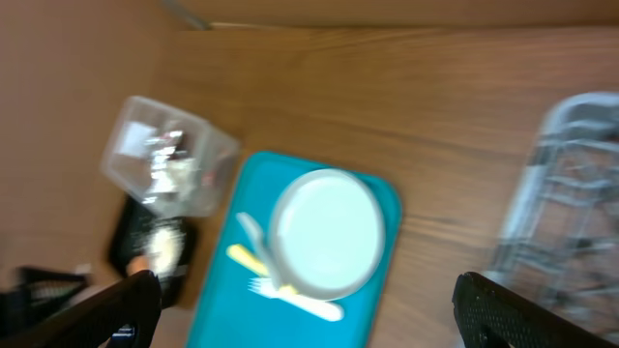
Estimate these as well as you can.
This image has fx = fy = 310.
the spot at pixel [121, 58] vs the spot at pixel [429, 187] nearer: The spot at pixel [429, 187]
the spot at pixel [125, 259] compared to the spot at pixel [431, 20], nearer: The spot at pixel [431, 20]
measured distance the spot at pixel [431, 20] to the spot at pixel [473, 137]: 17.9 cm
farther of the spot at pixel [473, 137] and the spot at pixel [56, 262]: The spot at pixel [56, 262]
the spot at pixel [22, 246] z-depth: 77.6 cm
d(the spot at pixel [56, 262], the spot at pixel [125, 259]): 27.5 cm
